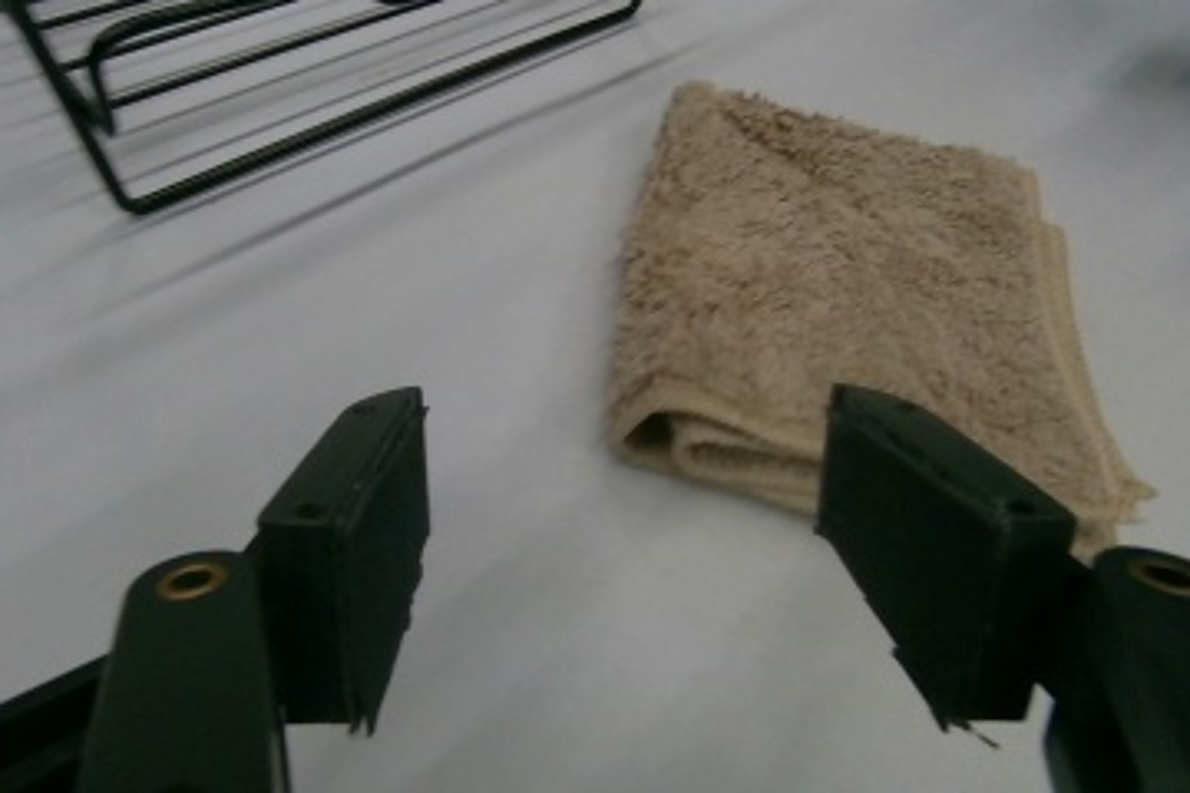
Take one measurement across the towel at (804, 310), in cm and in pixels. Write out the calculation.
Real size ≈ 13.0 cm
Endpoints: (627, 267), (1089, 380)
Apparent size = √((1089 − 627)² + (380 − 267)²) = 476 px
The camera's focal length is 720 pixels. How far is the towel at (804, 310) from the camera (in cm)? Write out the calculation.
Distance = focal length × real size / apparent size = 720 × 13.0 / 476 = 19.7 cm
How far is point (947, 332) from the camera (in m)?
0.19
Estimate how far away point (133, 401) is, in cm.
16.5
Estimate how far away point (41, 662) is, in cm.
13.5
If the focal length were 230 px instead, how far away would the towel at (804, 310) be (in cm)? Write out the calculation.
Distance = focal length × real size / apparent size = 230 × 13.0 / 476 = 6.3 cm
